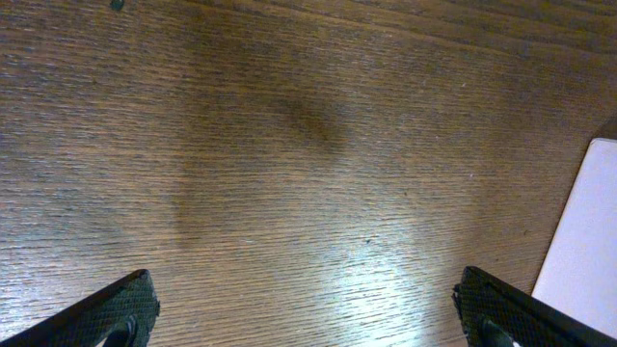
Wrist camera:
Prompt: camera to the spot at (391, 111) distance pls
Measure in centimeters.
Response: Around 12.1 cm

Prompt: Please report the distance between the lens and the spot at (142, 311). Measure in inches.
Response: Around 3.5 in

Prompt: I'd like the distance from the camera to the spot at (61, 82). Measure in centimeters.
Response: Around 8.9 cm

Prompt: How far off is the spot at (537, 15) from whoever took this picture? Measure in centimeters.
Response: Around 12.7 cm

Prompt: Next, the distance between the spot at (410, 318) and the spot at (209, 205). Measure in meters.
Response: Around 0.115 m

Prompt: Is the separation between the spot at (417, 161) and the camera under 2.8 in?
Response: No

